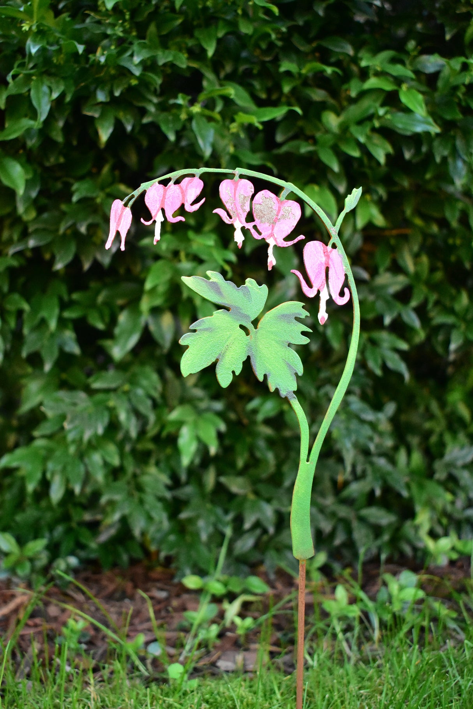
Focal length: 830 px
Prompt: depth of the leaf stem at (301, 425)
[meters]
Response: 0.73 meters

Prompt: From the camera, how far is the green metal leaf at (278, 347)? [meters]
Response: 0.71 meters

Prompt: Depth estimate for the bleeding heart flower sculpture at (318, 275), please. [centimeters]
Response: 71 centimeters

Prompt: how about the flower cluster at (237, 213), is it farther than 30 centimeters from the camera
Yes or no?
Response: Yes

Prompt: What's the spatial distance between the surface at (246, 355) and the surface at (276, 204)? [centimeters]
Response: 13 centimeters

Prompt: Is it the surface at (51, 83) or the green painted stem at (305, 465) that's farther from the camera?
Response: The surface at (51, 83)

